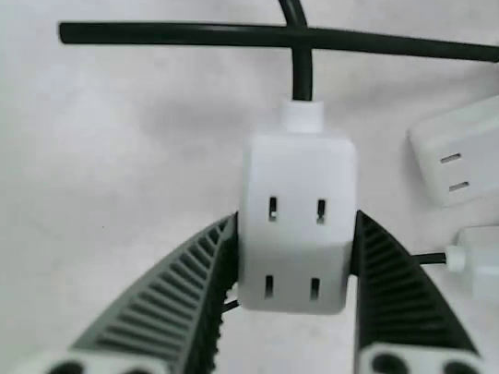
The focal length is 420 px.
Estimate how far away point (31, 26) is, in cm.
12.3
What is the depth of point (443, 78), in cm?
14.0
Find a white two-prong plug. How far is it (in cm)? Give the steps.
Pixel: (297, 210)
Opposite edges: (241, 202), (355, 211)
Span in pixels = √((355 - 241)² + (211 - 202)²) = 114 px
Actual span ≈ 2.9 cm
Depth = focal length · actual span / span in pixels = 420 · 2.9 / 114 = 10.7 cm
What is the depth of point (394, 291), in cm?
8.9
